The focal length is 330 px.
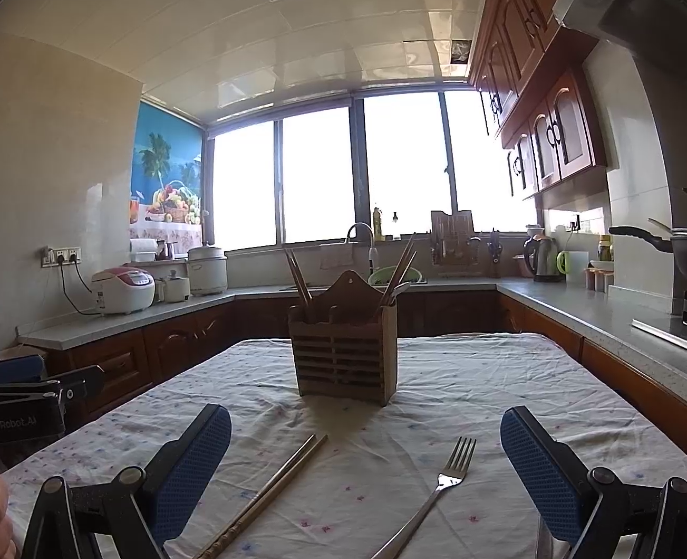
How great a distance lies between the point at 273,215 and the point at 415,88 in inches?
59.55

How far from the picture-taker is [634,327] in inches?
18.30

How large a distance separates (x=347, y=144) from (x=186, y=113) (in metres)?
1.41

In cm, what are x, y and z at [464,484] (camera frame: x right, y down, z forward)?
(10.7, 18.1, 23.3)

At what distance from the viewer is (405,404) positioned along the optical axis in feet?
1.38

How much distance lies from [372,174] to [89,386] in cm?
239.0

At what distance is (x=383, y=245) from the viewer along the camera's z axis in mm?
2128

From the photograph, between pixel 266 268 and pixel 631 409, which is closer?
pixel 631 409

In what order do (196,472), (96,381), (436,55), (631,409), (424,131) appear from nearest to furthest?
(196,472), (96,381), (631,409), (436,55), (424,131)

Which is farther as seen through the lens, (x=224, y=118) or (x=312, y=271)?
(x=224, y=118)

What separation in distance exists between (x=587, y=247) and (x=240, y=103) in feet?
8.81

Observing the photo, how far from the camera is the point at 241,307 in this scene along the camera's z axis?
1806mm

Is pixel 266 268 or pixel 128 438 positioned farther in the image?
pixel 266 268

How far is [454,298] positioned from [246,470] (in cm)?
139.5

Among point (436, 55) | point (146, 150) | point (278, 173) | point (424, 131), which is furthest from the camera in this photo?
point (278, 173)

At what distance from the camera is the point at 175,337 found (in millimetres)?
1318

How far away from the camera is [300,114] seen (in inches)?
95.56

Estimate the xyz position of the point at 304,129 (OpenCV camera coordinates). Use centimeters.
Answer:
(-33.1, -124.1, 246.4)

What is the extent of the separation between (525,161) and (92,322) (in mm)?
2321

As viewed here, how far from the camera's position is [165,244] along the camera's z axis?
6.464 feet

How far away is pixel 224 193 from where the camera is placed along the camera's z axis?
8.695 feet

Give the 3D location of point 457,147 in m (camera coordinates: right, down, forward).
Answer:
(0.827, -1.002, 2.181)

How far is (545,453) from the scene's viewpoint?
0.06 metres
